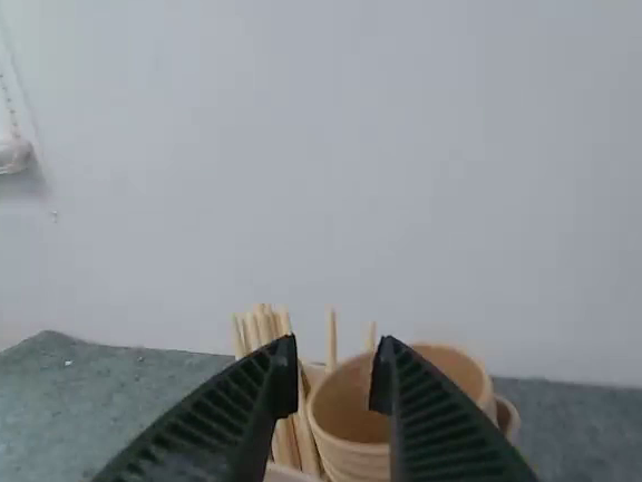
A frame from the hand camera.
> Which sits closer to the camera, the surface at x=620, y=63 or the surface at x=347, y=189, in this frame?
The surface at x=620, y=63
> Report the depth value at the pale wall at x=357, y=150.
477 millimetres
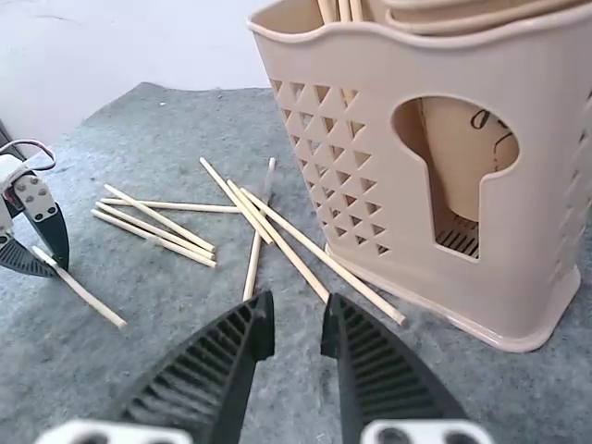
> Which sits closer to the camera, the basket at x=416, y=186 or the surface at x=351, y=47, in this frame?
The surface at x=351, y=47
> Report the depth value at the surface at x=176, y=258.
328 millimetres
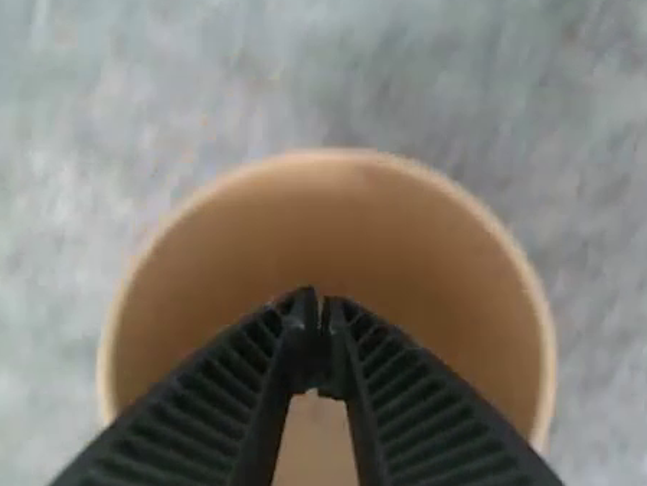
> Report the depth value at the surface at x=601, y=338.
183 millimetres
